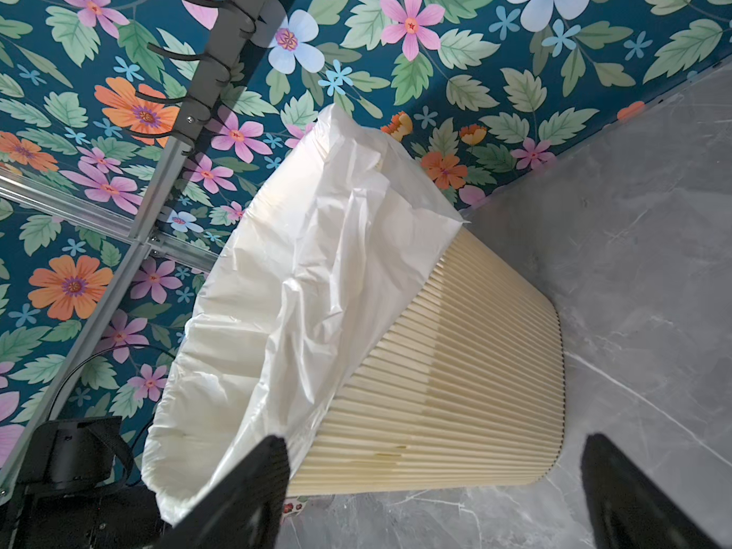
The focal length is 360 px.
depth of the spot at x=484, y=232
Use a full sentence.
The spot at x=484, y=232 has a depth from the camera of 530 millimetres.
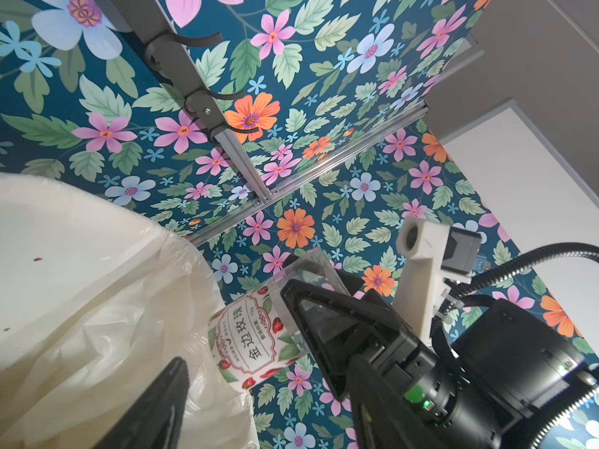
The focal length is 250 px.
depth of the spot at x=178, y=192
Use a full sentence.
The spot at x=178, y=192 has a depth from the camera of 529 millimetres.
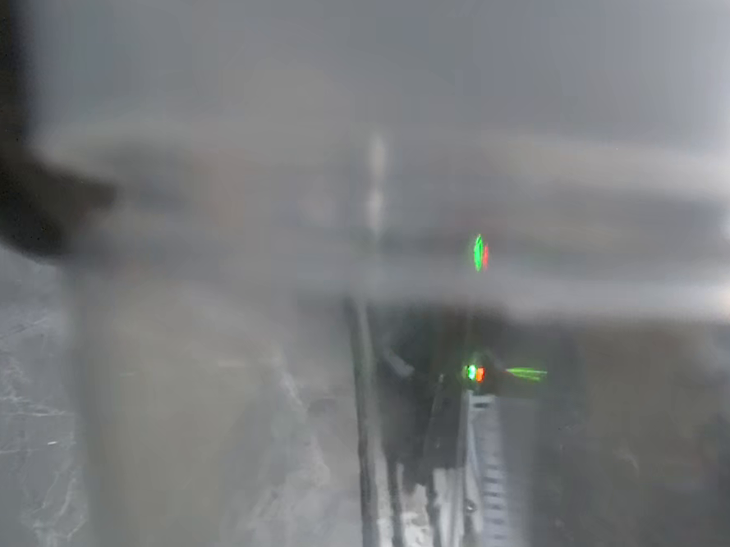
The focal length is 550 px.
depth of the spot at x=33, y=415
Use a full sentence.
The spot at x=33, y=415 has a depth from the camera of 329 millimetres.
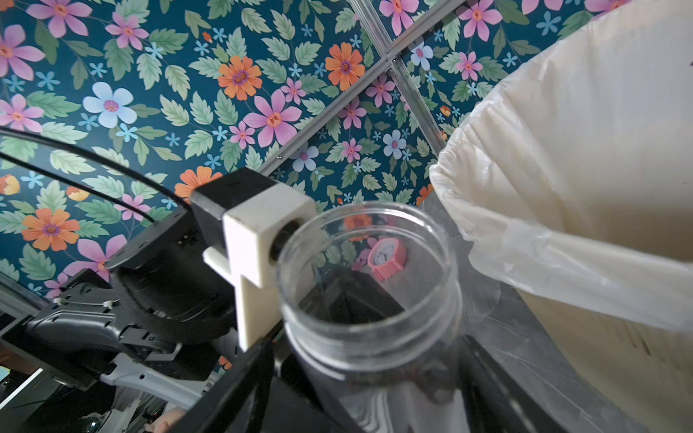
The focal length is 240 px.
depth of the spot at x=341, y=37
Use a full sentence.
The spot at x=341, y=37 has a depth from the camera of 656 millimetres.
